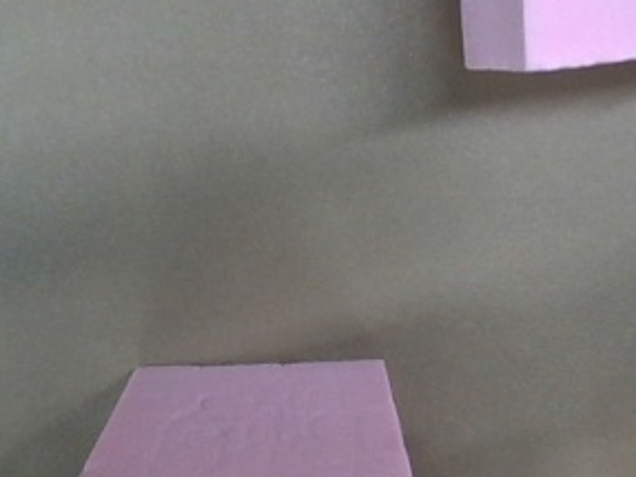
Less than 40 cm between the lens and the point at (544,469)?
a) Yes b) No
a) Yes
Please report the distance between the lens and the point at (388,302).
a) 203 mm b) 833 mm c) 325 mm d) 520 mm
a) 203 mm
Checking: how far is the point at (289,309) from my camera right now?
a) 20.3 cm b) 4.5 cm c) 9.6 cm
a) 20.3 cm
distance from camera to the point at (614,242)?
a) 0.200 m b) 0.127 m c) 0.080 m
a) 0.200 m
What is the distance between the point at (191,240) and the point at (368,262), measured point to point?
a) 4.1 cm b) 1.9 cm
a) 4.1 cm
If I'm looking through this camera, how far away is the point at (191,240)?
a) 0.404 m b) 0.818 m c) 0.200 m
c) 0.200 m
